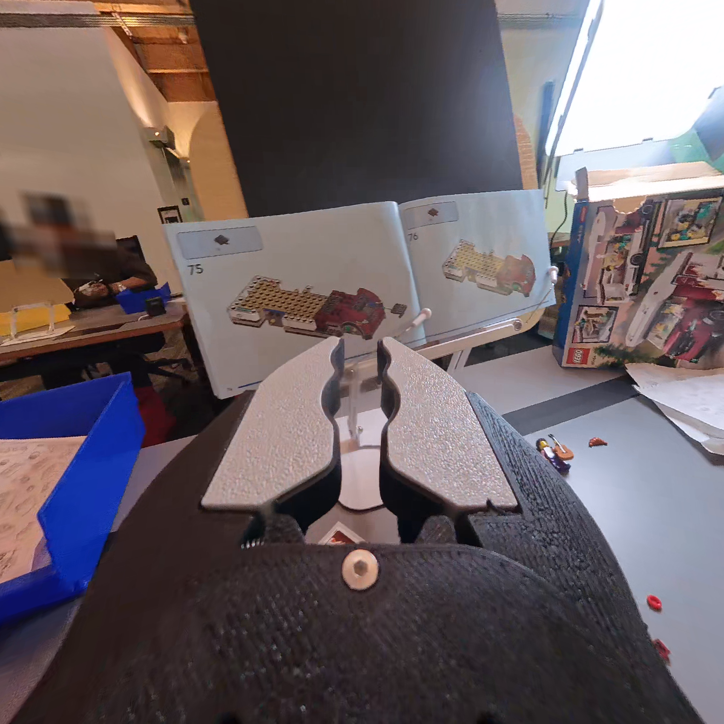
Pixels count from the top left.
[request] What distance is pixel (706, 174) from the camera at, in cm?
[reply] Approximately 47.8 cm.
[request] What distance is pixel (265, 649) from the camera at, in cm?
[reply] Close to 4.1 cm.
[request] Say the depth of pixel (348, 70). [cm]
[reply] I'd estimate 25.1 cm.
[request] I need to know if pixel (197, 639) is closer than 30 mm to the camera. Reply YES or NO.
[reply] NO
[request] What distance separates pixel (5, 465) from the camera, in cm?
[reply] 33.2 cm.
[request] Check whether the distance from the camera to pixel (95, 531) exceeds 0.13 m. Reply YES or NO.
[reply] YES
